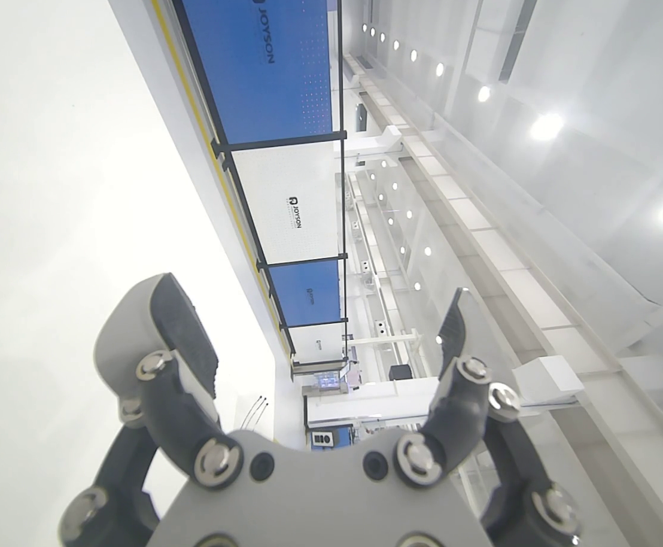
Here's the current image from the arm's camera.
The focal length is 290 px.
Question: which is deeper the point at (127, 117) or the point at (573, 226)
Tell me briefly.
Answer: I think the point at (573, 226).

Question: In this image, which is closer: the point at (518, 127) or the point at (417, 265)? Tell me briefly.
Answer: Should be the point at (518, 127).

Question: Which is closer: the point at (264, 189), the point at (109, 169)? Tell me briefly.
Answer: The nearer one is the point at (109, 169).

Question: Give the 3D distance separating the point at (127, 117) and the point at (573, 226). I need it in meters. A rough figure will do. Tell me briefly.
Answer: It comes to 3.7m.

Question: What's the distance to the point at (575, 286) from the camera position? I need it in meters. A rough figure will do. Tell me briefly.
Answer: I'd say 2.9m.

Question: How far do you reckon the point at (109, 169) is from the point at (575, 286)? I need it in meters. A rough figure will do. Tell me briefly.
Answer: It comes to 3.9m.

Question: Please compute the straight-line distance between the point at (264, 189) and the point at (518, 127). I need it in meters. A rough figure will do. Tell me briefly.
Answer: About 3.0m apart.

